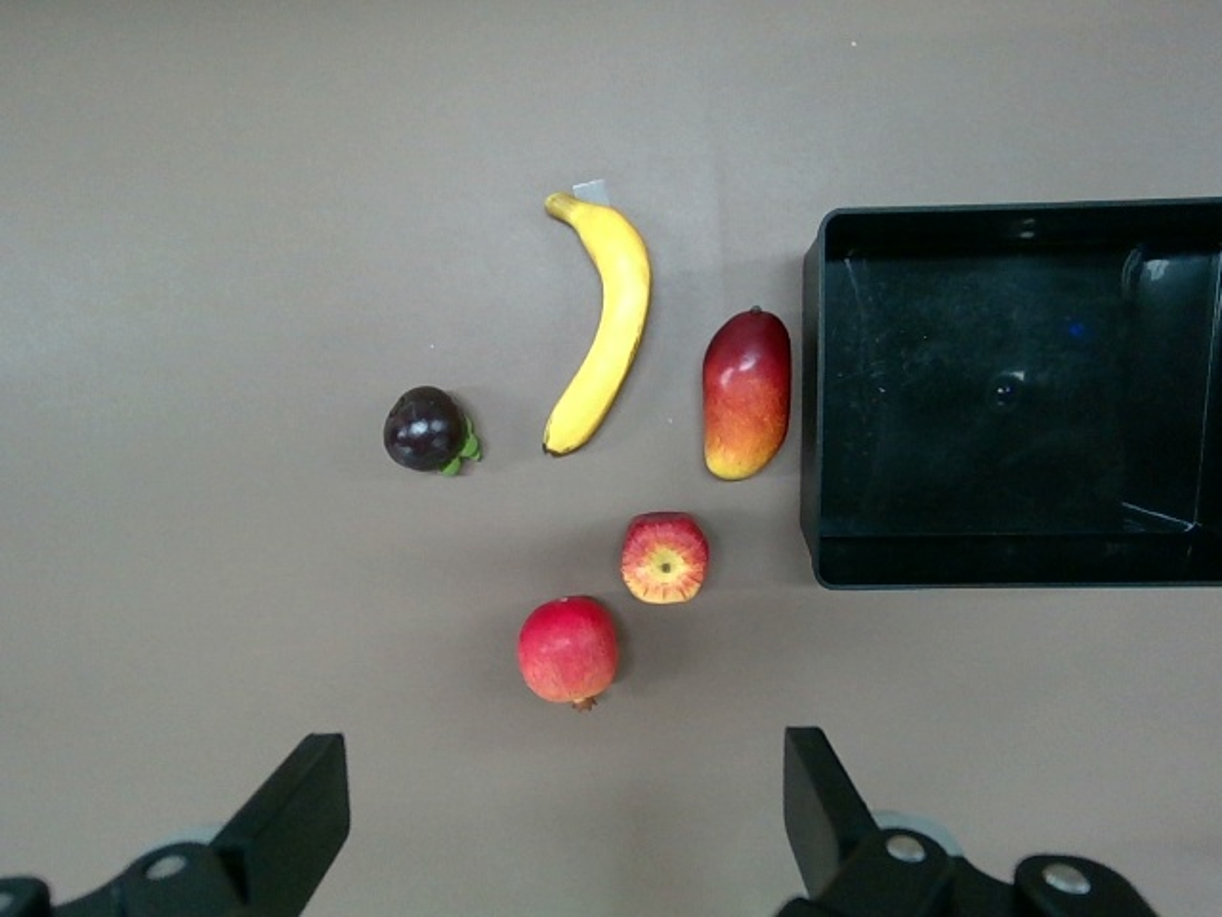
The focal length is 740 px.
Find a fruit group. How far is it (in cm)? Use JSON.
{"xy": [749, 367], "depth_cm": 50.6}
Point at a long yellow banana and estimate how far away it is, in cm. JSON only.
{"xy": [613, 243], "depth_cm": 52.3}
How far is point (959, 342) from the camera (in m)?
0.548
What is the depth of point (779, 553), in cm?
58.2
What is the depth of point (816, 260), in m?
0.457
